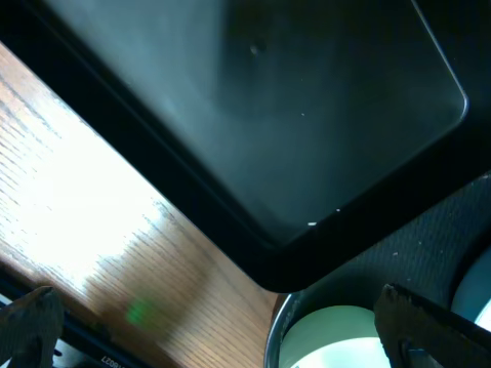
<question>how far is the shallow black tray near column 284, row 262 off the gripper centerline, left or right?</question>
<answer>4.8 cm to the right</answer>
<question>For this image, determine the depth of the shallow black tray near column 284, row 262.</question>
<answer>24.6 cm</answer>
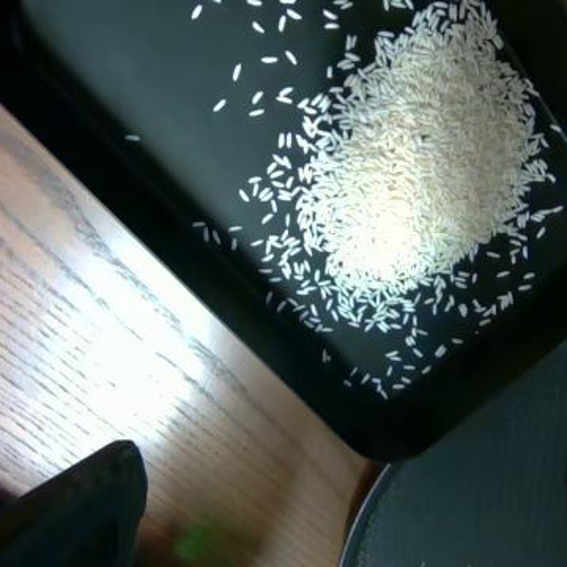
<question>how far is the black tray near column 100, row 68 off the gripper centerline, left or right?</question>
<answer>11.1 cm to the left</answer>
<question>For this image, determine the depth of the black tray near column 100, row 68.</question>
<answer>21.7 cm</answer>
